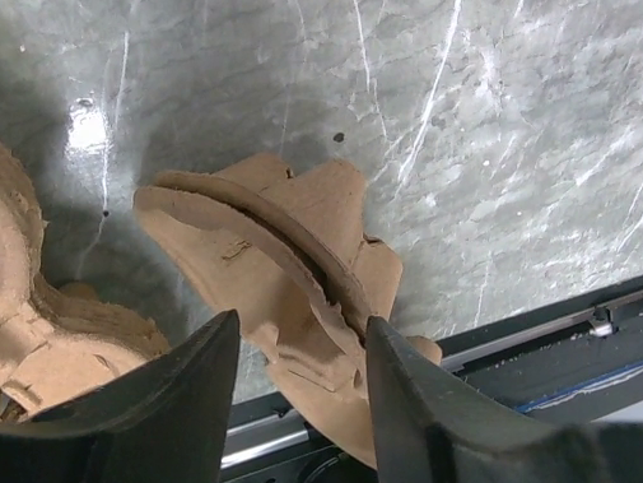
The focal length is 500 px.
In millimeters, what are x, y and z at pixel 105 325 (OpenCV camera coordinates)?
(-76, 29, 172)

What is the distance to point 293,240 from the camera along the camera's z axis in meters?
0.14

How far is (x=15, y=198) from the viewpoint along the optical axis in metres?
0.14

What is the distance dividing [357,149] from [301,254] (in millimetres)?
102

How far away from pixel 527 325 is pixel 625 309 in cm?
9.0

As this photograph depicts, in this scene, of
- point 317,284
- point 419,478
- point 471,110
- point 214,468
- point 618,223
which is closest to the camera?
point 419,478

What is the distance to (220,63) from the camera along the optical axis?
0.19 meters

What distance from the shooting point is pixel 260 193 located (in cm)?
17.2

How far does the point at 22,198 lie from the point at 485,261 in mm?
239

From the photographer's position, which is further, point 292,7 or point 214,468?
point 292,7

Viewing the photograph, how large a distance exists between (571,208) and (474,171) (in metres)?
0.08

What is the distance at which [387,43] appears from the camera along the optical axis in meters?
0.21

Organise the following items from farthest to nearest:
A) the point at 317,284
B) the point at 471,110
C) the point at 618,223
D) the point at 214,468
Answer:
the point at 618,223
the point at 471,110
the point at 317,284
the point at 214,468

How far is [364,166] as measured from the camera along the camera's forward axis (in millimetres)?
235

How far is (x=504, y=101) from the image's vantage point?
24.2cm

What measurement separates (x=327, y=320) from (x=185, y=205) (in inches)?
2.25

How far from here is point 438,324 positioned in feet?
1.01

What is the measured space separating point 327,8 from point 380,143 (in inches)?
2.47

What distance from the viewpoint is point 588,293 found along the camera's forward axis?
34.4cm

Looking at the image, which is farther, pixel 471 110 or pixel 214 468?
pixel 471 110

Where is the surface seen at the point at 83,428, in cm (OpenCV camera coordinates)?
(-3.0, 2.4, 6.2)

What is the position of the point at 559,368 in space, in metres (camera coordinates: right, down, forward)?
(0.183, 0.098, 0.377)

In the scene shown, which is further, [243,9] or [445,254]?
[445,254]
